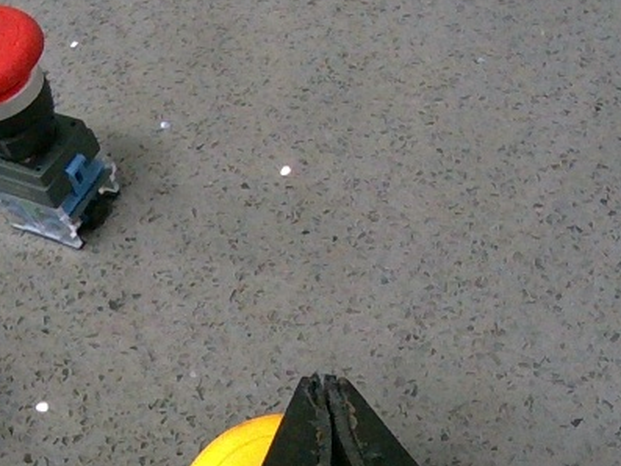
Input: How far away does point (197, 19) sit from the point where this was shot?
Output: 0.294 m.
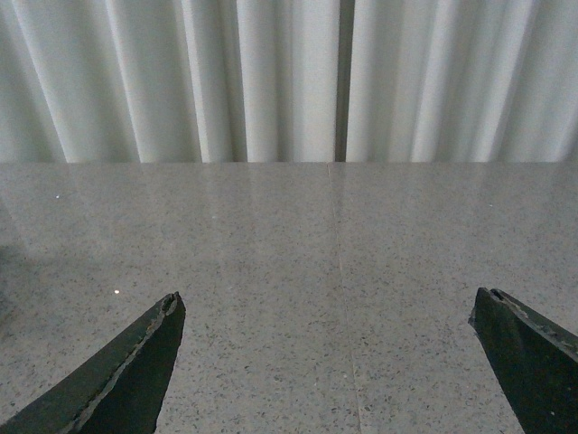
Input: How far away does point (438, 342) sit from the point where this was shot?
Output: 0.294 m.
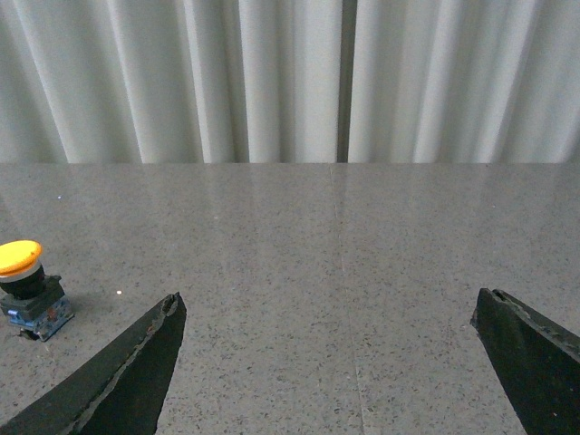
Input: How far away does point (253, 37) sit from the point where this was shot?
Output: 0.560 m.
